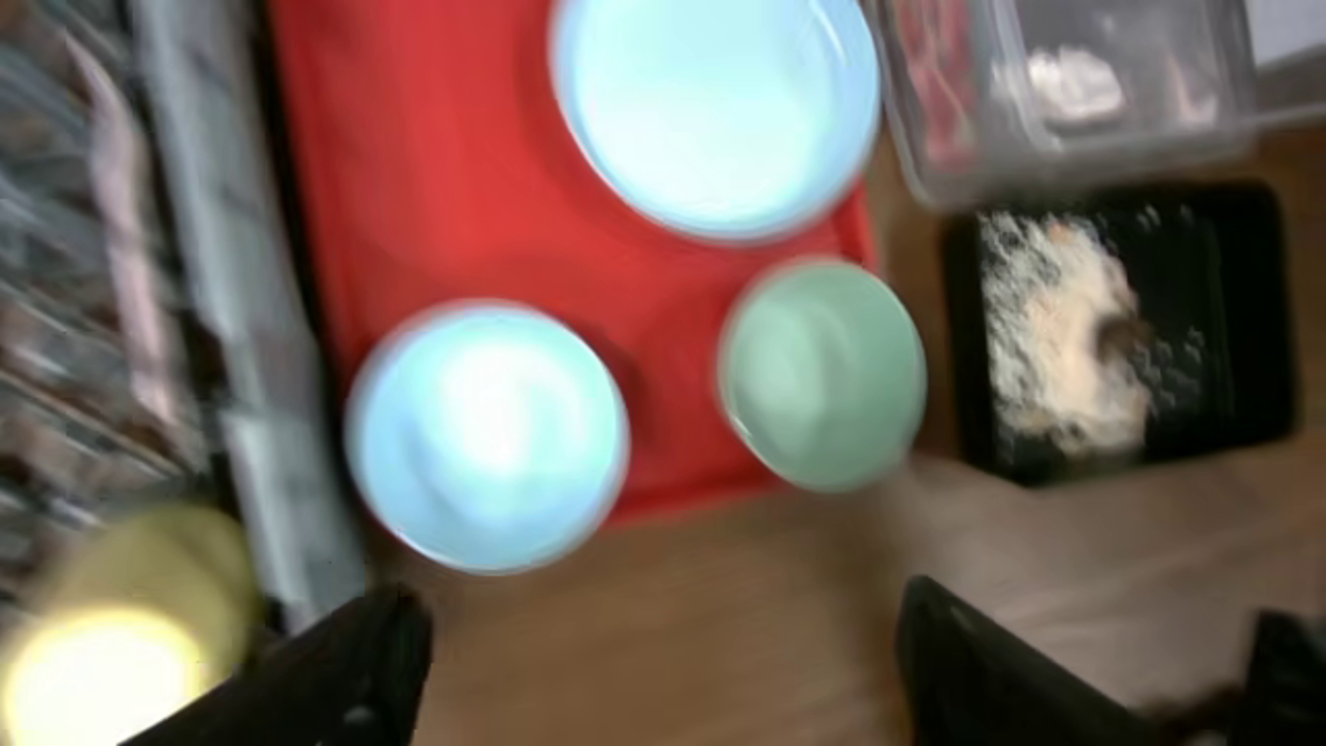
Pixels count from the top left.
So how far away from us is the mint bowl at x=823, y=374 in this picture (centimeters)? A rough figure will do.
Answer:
39 cm
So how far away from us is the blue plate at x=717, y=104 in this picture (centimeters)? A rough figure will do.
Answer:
38 cm
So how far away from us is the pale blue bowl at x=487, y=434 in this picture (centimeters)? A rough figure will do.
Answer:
34 cm
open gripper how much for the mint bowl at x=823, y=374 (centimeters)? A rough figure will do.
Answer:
11 cm
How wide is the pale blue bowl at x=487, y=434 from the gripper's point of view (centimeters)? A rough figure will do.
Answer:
12 cm
